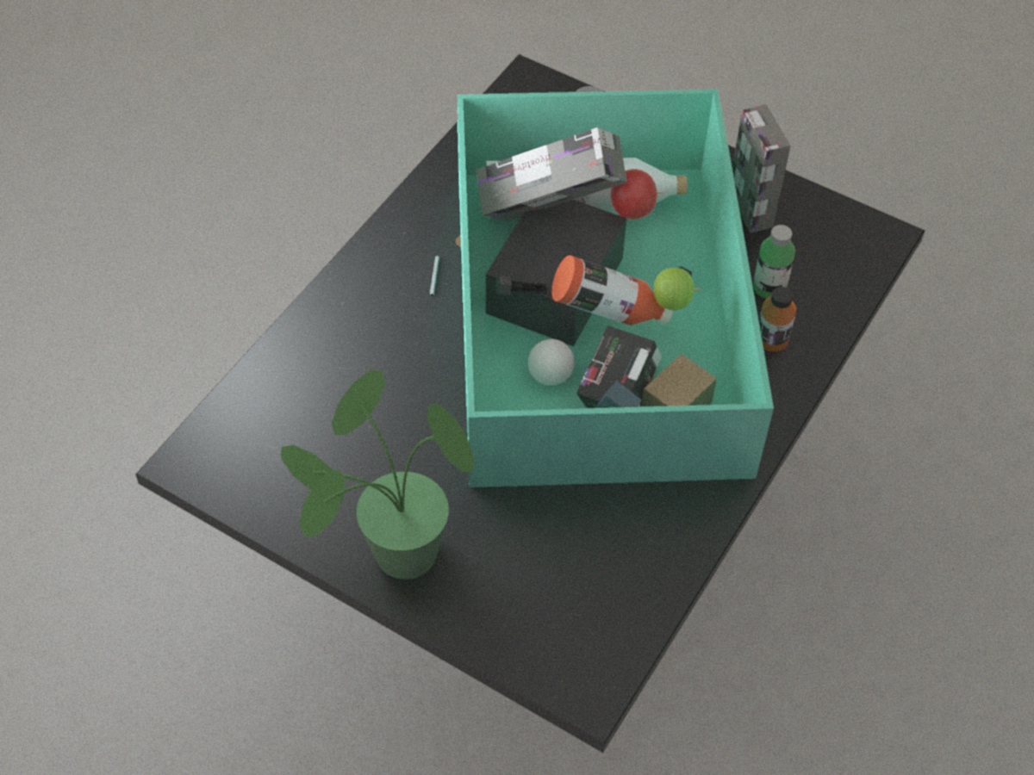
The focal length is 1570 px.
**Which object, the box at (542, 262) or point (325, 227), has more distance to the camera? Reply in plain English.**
That would be point (325, 227).

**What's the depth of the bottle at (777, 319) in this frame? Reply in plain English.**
I'd estimate 2.27 metres.

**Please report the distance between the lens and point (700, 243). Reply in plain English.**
Point (700, 243) sits about 2.44 metres away.

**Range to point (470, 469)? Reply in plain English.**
Its depth is about 1.88 metres.

